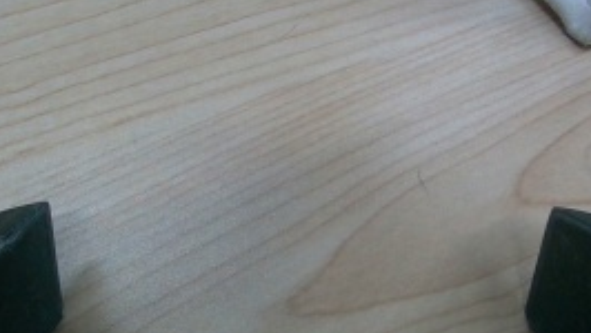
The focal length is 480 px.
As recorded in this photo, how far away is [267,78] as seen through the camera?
0.13 meters

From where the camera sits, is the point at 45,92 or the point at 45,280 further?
the point at 45,92

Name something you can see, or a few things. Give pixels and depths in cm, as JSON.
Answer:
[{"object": "bag", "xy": [563, 1], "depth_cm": 14.3}]

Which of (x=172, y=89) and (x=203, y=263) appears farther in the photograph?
(x=172, y=89)

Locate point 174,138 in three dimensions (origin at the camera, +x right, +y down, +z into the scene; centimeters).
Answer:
(-2.9, -0.7, 11.6)

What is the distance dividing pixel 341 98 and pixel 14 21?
0.09 metres

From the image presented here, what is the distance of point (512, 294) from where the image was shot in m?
0.10

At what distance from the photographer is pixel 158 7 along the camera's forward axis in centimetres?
13.6

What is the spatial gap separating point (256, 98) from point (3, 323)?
7.8cm

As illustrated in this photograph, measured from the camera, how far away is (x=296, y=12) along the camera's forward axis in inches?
5.46

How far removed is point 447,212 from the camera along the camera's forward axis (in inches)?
4.41

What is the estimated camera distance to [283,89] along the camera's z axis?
0.411 feet

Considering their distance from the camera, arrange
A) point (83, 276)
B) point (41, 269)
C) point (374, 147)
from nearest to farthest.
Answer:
1. point (41, 269)
2. point (83, 276)
3. point (374, 147)

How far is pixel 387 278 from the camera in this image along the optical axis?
0.10 meters

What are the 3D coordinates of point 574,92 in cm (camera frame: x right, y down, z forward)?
(7.1, -1.9, 13.2)

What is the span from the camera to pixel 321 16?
0.454 feet
